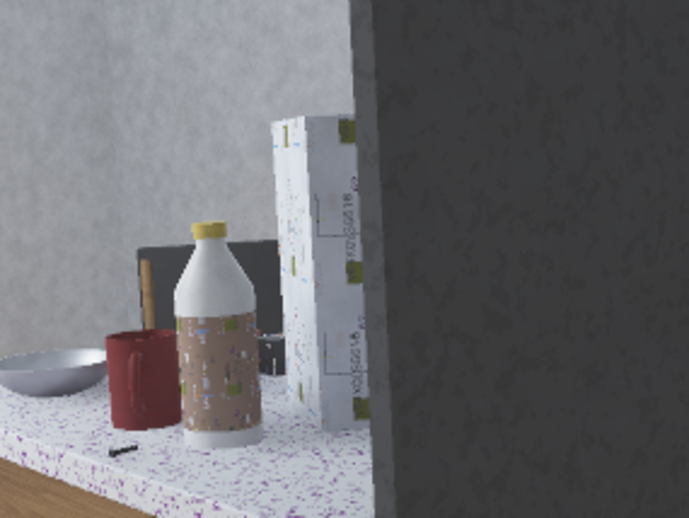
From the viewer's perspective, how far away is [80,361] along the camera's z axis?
1.474m

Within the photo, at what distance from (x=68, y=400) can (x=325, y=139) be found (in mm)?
444

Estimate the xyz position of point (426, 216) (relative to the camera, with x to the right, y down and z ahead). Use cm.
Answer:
(4.8, -2.5, 76.5)

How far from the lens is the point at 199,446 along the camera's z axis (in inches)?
43.65

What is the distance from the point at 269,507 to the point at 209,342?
0.217 m

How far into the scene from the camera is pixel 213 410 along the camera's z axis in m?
1.100

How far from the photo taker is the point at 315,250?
1134mm

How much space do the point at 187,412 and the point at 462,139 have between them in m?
0.443

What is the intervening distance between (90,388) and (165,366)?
0.260m

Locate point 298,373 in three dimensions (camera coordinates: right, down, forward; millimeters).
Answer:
(-45, 112, 1255)

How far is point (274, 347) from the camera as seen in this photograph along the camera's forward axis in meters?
1.440

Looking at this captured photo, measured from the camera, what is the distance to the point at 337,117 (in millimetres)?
1129

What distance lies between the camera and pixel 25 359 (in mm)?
1464

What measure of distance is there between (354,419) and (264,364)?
0.321m

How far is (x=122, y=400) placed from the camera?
1197 mm

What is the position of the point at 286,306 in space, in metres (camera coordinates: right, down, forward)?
(-0.059, 0.047, 1.299)

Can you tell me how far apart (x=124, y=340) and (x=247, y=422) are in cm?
15.9

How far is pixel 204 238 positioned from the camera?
1.108 metres
